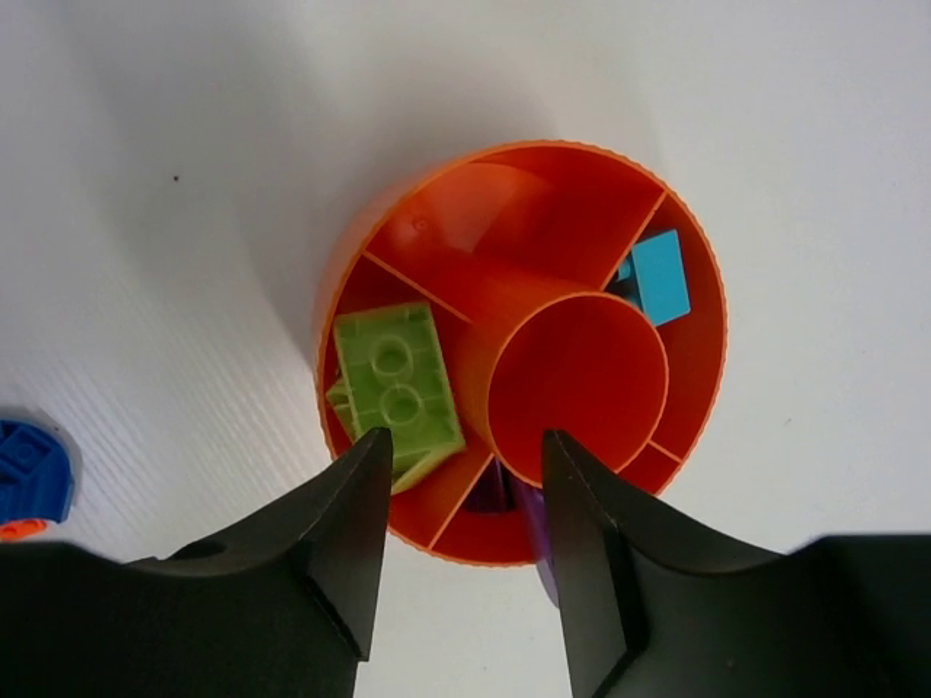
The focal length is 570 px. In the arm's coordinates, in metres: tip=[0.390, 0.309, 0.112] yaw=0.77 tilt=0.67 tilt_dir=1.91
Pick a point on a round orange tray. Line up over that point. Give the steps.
Round orange tray: pixel (512, 236)
Where the gripper would land: (430, 397)
Gap right in the image ≈ 0.058 m
Gap up in the image ≈ 0.045 m
Image right, in the arm's axes = (cos(yaw), sin(yaw)) = (cos(0.77), sin(0.77)) = (0.718, 0.696)
Image up, in the arm's axes = (-sin(yaw), cos(yaw)) = (-0.696, 0.718)
Move = gap right × image right + gap up × image up = 0.058 × (0.718, 0.696) + 0.045 × (-0.696, 0.718) = (0.010, 0.073) m
Target = tip + move = (0.390, 0.309) + (0.010, 0.073) = (0.400, 0.382) m
Distance to move = √(0.010² + 0.073²) = 0.074 m
Lined up to begin with (within 0.02 m)? 0.074 ≥ 0.02, so no
